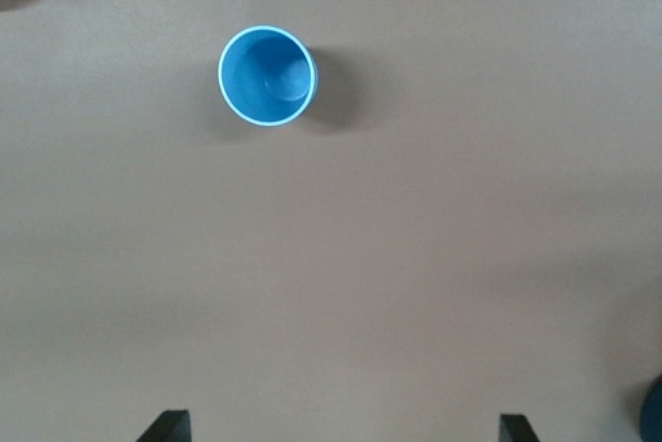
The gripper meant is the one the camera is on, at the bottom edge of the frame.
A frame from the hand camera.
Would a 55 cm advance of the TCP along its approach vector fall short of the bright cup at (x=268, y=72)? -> no
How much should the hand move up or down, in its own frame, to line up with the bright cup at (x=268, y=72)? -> Up: 18.1 cm
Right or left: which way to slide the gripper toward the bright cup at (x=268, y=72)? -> Left!
